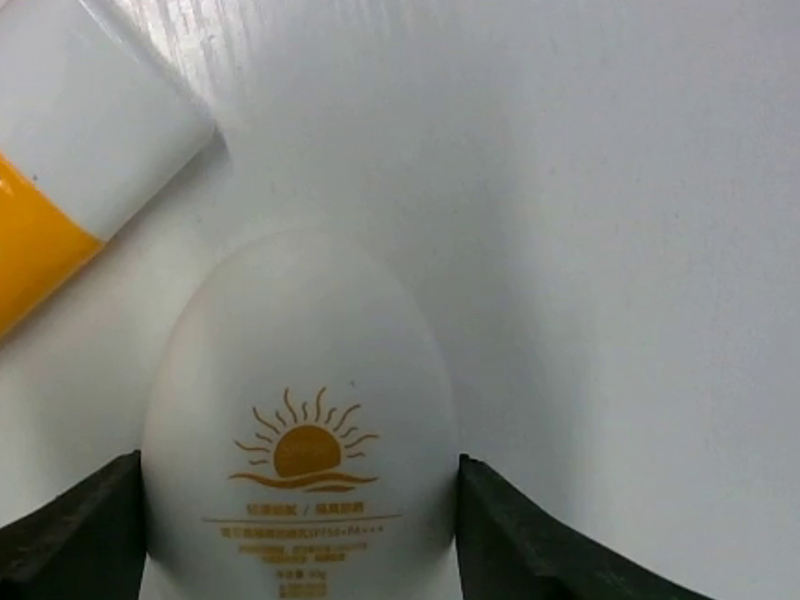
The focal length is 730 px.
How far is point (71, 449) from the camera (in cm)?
14.9
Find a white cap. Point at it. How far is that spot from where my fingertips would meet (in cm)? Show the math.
Where the fingertips would meet: pixel (305, 474), depth ~ 14.9 cm
White cap: pixel (58, 78), depth ~ 10.9 cm
Ahead = object depth - fingertip depth = 10.9 - 14.9 = -4.0 cm
Right of the fingertips ~ -3.6 cm
Down from the fingertips ~ -6.5 cm
Distance = sqrt(ahead**2 + right**2 + down**2) = sqrt((-4.0)**2 + (-3.6)**2 + (-6.5)**2) = 8.4 cm
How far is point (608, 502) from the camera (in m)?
0.17
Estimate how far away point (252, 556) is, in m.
0.13
